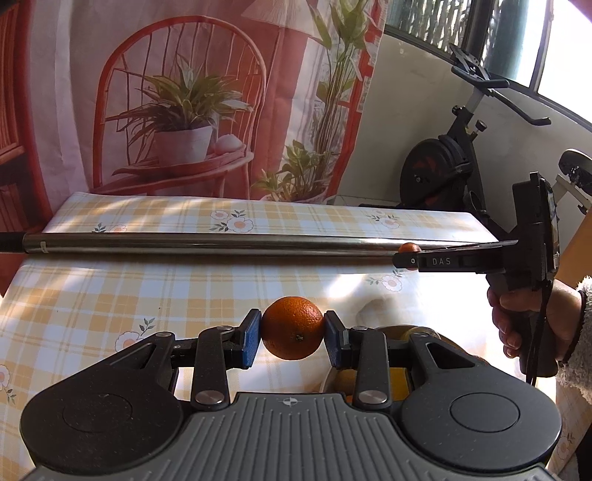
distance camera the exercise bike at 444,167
Approximately 112 centimeters
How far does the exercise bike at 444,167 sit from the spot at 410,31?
Approximately 86 centimeters
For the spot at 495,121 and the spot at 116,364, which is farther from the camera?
The spot at 495,121
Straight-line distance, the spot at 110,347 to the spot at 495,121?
Approximately 163 centimeters
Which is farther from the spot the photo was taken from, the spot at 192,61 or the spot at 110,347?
The spot at 192,61
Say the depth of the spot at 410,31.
Approximately 110 centimeters
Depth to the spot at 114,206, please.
Approximately 38 centimeters
